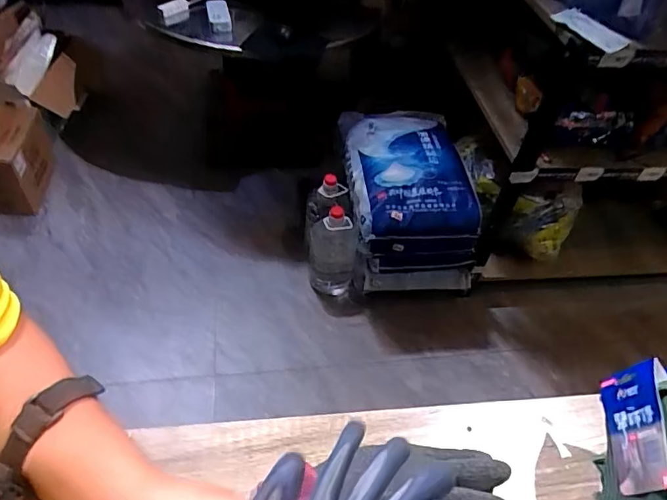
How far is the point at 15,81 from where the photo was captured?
2.08m

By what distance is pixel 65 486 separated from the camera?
325 mm

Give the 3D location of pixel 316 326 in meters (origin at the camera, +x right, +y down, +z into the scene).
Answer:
(-0.059, 0.268, 1.708)

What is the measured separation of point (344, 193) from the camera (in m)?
1.70

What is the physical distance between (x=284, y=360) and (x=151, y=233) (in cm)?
79.8

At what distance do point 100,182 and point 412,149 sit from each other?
131.8cm

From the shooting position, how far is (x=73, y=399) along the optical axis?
361 mm

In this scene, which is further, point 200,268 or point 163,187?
point 163,187

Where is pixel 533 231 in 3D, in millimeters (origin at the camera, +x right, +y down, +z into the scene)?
(738, -67, 1799)

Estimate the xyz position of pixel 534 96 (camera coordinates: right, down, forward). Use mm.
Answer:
(582, -447, 1414)

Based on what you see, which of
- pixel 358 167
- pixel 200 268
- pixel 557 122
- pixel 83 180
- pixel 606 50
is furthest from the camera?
pixel 83 180

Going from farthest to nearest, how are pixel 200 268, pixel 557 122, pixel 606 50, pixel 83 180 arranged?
pixel 83 180 → pixel 200 268 → pixel 557 122 → pixel 606 50

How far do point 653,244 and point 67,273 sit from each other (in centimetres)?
220.8

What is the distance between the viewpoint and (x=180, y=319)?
1686 mm

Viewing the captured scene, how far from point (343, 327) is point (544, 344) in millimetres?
738

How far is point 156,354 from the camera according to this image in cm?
160.6

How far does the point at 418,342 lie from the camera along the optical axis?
1.70m

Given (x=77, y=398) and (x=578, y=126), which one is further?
(x=578, y=126)

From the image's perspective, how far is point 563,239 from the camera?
1.83m

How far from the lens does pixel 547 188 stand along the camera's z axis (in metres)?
1.71

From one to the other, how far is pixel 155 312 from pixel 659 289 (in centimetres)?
199.2

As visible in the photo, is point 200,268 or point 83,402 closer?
point 83,402

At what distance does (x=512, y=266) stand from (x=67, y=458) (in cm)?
172.3
